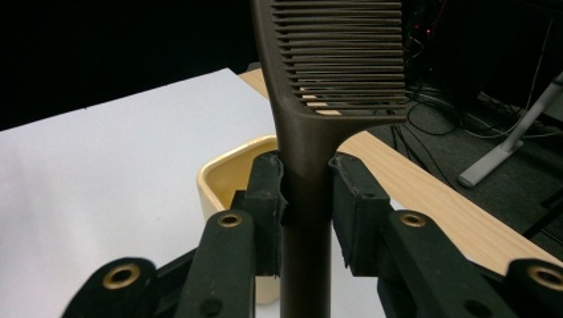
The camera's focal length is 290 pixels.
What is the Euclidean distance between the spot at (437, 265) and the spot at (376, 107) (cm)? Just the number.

5.6

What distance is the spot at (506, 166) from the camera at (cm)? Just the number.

135.1

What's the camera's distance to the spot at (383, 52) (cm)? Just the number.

9.8

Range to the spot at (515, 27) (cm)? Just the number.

112.5

